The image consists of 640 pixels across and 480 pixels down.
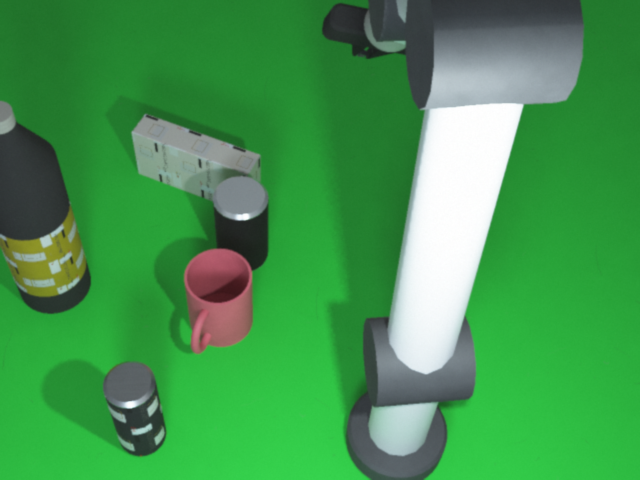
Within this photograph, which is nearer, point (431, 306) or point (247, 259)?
point (431, 306)

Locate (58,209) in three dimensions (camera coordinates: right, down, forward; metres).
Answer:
(-0.284, -0.033, 1.000)

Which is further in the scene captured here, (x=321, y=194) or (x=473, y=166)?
(x=321, y=194)

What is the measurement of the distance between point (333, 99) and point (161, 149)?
295 millimetres

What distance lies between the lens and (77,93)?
1.348m

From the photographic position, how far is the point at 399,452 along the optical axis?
100.2cm

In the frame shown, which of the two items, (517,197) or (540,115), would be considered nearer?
(517,197)

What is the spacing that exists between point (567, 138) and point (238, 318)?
22.81 inches

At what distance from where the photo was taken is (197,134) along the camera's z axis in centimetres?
119.9

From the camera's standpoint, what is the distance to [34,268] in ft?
3.443

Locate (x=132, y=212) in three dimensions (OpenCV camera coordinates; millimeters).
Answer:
(-250, -37, 1227)

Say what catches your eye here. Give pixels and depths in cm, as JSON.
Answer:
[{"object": "mug", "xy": [218, 286], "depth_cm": 114.2}]

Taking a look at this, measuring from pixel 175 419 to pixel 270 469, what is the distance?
125 millimetres

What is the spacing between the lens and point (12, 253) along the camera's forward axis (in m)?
1.032

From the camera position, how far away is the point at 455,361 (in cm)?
85.6

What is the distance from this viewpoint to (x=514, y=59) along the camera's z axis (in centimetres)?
56.0

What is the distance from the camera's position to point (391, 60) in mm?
1419

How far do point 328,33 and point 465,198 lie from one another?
15.34 inches
